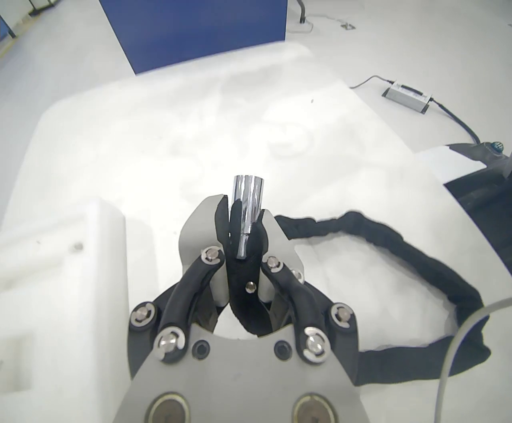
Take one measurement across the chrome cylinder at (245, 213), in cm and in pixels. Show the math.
Actual size ≈ 5.4 cm
Endpoints: (241, 258), (249, 175)
Size in the image = sqrt((249 - 241)^2 + (258 - 175)^2) = 83 px
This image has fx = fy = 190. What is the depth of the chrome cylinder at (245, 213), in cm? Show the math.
Depth = focal length * actual size / size in the image = 190 * 5.4 / 83 = 12.4 cm
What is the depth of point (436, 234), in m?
0.201
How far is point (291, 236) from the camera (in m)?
0.203
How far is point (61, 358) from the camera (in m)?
0.144
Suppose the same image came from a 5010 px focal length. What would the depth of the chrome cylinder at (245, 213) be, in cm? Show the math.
Depth = focal length * actual size / size in the image = 5010 * 5.4 / 83 = 326.0 cm
